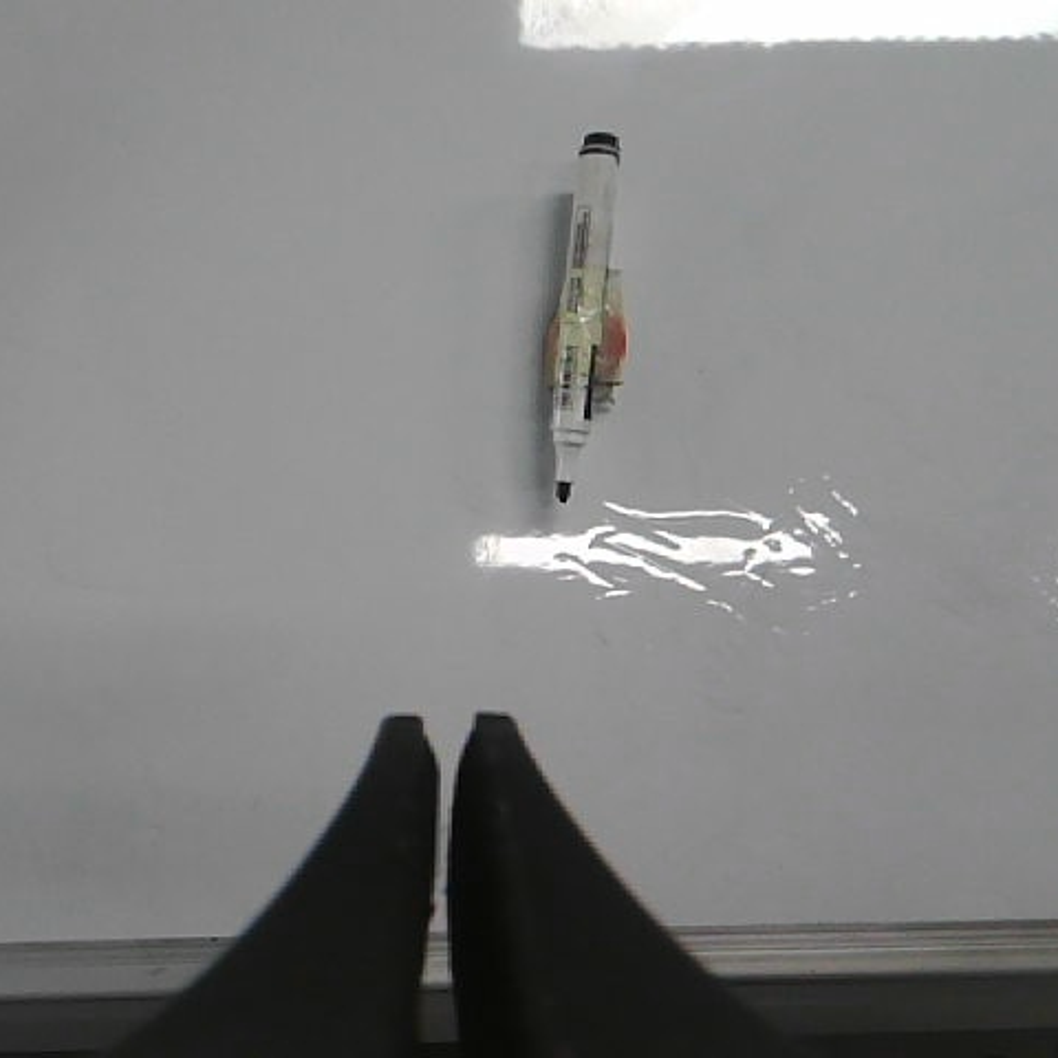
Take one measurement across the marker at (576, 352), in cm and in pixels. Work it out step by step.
Physical size ≈ 13.7 cm
Endpoints: (560, 501), (601, 133)
Size in the image = √((601 − 560)² + (501 − 133)²) = 370 px
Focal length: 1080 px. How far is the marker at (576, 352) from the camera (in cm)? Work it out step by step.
Depth = focal length × physical size / size in the image = 1080 × 13.7 / 370 = 40.0 cm
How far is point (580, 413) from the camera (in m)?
0.391
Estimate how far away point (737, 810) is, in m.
0.400
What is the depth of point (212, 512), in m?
0.404
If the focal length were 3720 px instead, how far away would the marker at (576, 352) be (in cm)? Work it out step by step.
Depth = focal length × physical size / size in the image = 3720 × 13.7 / 370 = 137.7 cm
